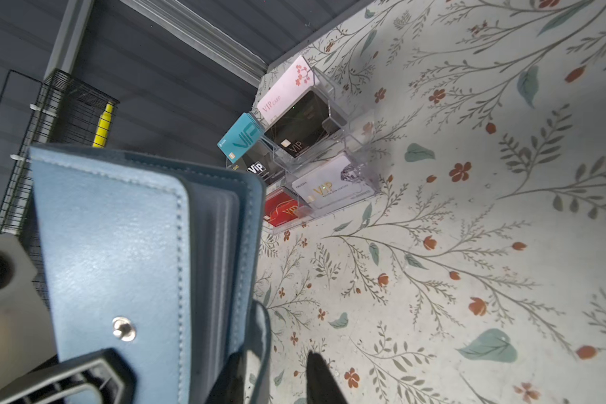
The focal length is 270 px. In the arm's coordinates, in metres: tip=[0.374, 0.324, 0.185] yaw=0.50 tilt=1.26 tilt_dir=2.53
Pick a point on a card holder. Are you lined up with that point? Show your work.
Card holder: at (115, 252)
Where the gripper would land if it went straight down: (273, 368)
Offset right in the image ≈ -0.002 m
Offset up in the image ≈ 0.027 m
Image right, in the arm's axes = (cos(yaw), sin(yaw)) = (cos(0.50), sin(0.50)) = (0.878, 0.479)
Image up, in the arm's axes = (-sin(yaw), cos(yaw)) = (-0.479, 0.878)
Move = offset right · image right + offset up · image up = -0.002 · (0.878, 0.479) + 0.027 · (-0.479, 0.878) = (-0.015, 0.023) m
Goal = tip + move = (0.374, 0.324) + (-0.015, 0.023) = (0.359, 0.347) m
Length of the move = √((-0.015)² + 0.023²) = 0.027 m
Lined up (within 0.02 m)? 0.027 ≥ 0.02, so no
